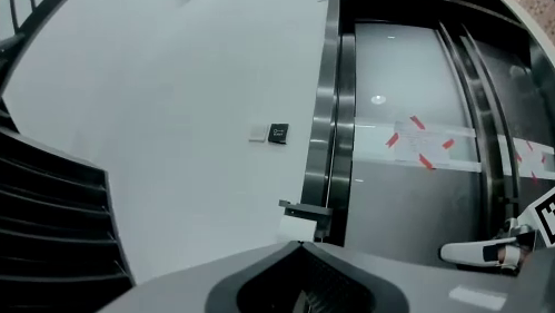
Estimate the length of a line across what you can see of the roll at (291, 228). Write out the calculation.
Physical size ≈ 10.1 cm
Opposite edges: (279, 228), (315, 228)
Apparent size = 315 - 279 = 36 px
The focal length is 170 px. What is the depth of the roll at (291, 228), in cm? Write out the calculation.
Distance = focal length · physical size / apparent size = 170 · 10.1 / 36 = 47.7 cm
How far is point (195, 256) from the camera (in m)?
0.66
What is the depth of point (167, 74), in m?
1.20
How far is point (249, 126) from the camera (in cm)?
78.4
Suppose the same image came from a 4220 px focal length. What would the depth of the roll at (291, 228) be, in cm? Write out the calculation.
Distance = focal length · physical size / apparent size = 4220 · 10.1 / 36 = 1183.9 cm
